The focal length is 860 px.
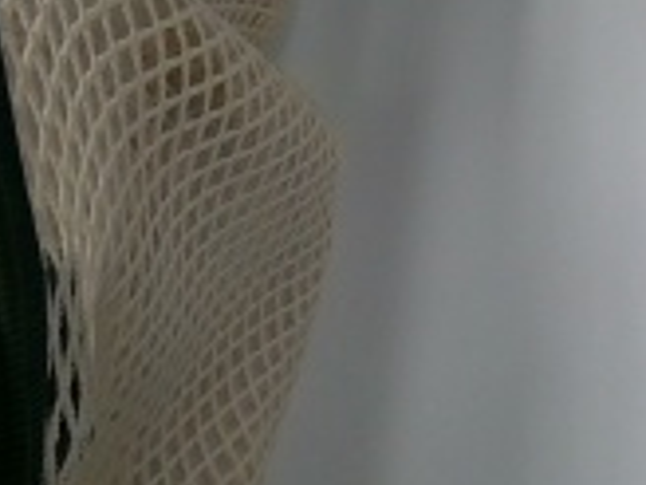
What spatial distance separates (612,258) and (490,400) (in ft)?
0.17

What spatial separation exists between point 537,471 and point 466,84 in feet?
0.38

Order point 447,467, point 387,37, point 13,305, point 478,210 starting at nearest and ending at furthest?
point 13,305, point 447,467, point 478,210, point 387,37

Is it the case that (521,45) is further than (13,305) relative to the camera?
Yes

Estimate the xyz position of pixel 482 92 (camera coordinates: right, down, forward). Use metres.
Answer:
(0.047, -0.044, 0.249)

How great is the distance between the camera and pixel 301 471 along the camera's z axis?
8.28 inches

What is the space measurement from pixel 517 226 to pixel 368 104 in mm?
60

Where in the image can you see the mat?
(163,199)

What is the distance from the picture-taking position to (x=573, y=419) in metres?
0.20

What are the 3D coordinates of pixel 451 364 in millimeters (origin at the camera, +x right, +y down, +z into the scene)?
(33, 31, 214)

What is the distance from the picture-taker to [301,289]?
226mm

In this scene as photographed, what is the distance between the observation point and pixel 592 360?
0.682 feet

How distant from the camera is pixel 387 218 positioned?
0.24 m

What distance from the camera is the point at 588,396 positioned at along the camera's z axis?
20.4cm

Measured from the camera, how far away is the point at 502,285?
0.22 metres

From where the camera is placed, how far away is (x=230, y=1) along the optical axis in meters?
0.24

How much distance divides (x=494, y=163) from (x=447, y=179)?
0.01 meters

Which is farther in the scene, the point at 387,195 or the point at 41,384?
the point at 387,195
